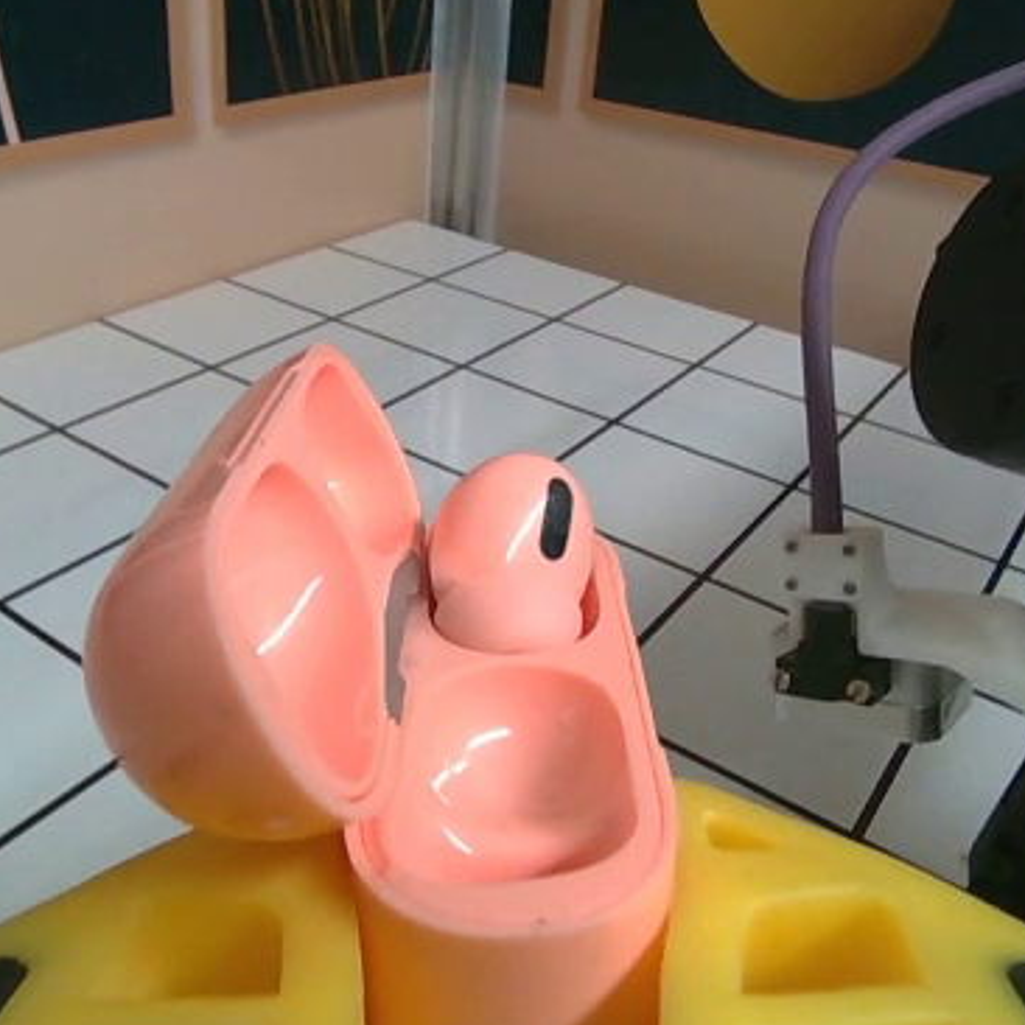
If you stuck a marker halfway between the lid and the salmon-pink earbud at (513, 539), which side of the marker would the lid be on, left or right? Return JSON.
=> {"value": "left"}
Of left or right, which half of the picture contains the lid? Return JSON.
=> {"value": "left"}
